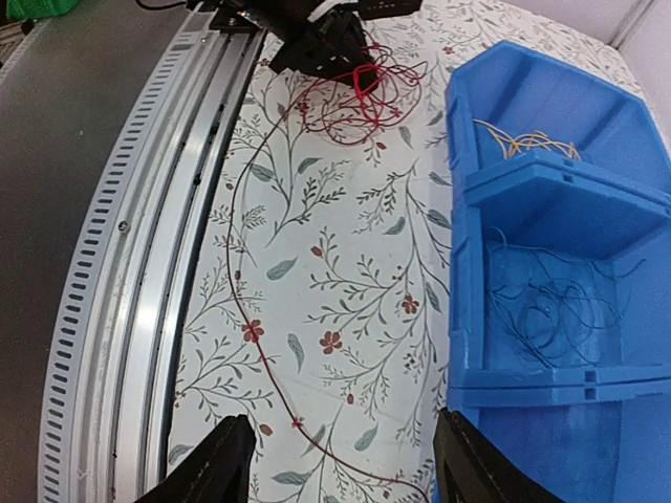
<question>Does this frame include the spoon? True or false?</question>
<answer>False.</answer>
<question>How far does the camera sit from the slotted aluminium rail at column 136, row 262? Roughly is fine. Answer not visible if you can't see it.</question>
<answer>11 inches.</answer>
